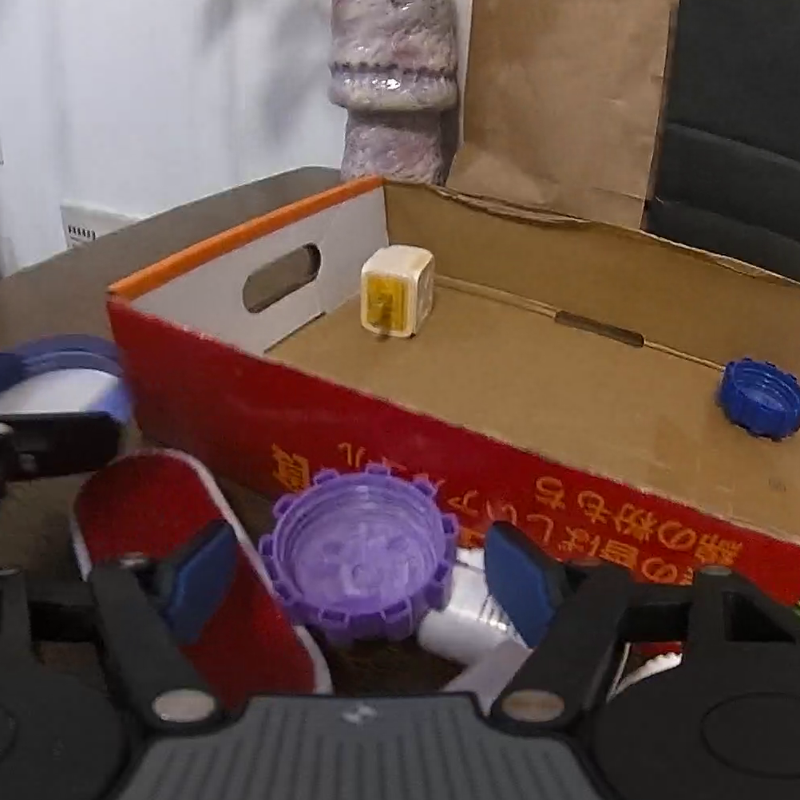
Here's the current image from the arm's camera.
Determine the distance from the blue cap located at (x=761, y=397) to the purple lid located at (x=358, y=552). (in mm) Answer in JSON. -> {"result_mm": 239}
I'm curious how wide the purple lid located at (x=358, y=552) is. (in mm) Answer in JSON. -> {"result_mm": 52}
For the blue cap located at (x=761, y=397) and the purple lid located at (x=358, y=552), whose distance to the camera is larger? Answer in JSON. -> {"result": "blue cap"}
